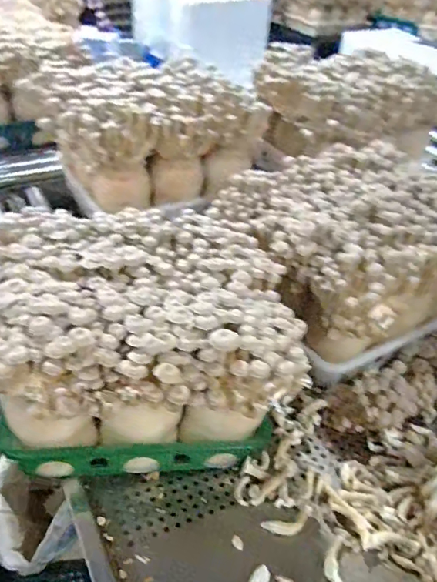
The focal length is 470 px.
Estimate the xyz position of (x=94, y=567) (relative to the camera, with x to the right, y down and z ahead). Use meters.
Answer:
(-0.185, 0.412, 0.622)

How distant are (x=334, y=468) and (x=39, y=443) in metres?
0.52

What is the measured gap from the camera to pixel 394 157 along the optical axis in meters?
1.23

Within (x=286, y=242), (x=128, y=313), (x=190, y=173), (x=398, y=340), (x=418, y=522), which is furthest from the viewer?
(x=190, y=173)

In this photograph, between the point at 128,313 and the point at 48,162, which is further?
the point at 48,162

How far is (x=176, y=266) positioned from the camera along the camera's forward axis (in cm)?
81.8

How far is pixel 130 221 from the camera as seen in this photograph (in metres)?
0.89

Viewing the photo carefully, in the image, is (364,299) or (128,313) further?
(364,299)

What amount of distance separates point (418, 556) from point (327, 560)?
5.28 inches

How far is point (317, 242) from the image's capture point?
0.95 metres

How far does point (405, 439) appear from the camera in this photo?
0.87 meters

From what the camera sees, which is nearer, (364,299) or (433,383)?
(364,299)

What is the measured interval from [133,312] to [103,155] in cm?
56.2

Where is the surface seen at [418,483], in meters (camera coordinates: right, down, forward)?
(0.331, 0.320, 0.750)

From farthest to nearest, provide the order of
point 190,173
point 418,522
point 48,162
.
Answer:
point 48,162 → point 190,173 → point 418,522

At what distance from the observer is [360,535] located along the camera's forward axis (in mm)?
683

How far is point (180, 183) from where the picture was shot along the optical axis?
1.24m

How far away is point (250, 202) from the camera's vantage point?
1086 millimetres

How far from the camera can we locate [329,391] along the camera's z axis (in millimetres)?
973

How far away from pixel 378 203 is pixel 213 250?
1.210 ft

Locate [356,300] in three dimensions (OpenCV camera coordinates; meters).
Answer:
(0.237, 0.024, 0.844)

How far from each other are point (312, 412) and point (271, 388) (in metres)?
0.31

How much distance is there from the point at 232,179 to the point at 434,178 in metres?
0.43
